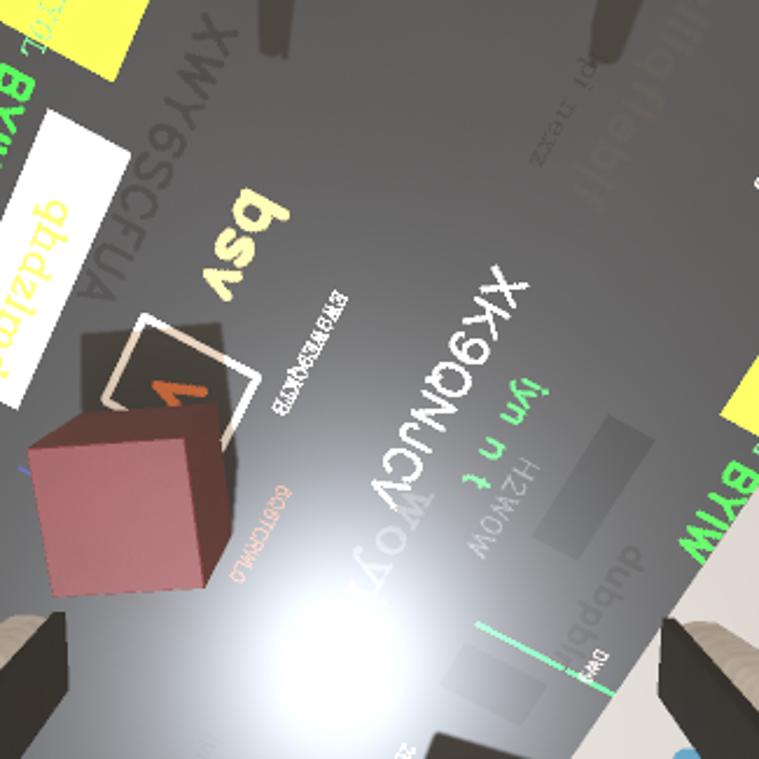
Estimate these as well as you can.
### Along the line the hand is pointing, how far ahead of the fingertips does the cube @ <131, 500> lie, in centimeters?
12 cm

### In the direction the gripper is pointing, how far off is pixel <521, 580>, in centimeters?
15 cm

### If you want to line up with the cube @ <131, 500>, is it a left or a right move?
left

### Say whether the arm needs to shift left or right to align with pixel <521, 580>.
right

